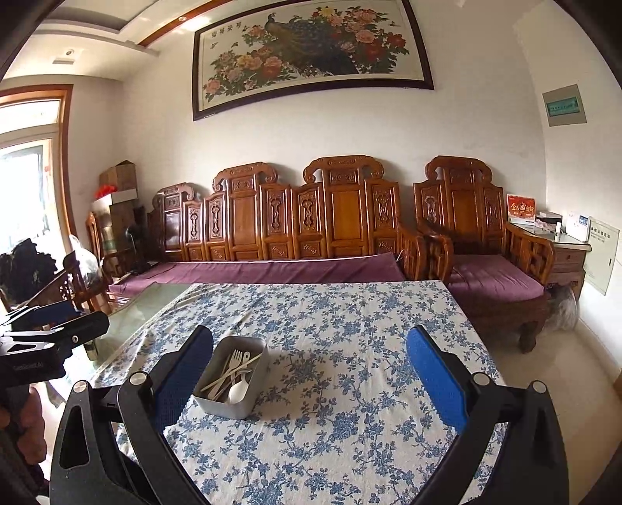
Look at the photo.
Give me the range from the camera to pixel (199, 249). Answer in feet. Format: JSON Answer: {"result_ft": 5.7}
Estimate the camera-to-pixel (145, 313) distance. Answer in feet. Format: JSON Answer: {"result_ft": 2.6}
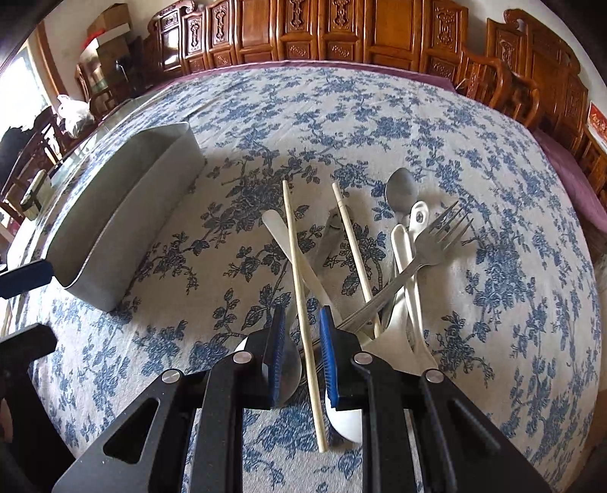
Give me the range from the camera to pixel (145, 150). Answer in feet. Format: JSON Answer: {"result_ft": 0.8}
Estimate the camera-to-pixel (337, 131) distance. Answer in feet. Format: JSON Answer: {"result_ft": 0.8}
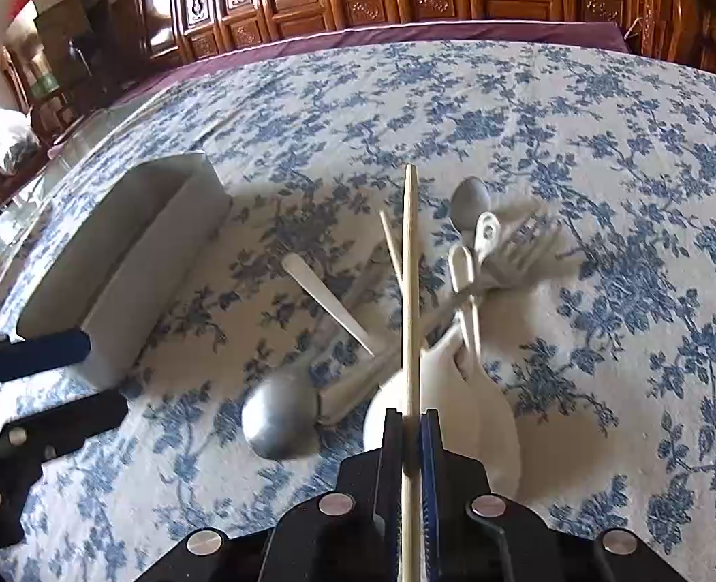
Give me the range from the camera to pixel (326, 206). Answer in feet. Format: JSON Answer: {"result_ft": 1.1}
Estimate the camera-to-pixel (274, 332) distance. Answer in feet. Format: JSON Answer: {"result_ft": 0.8}
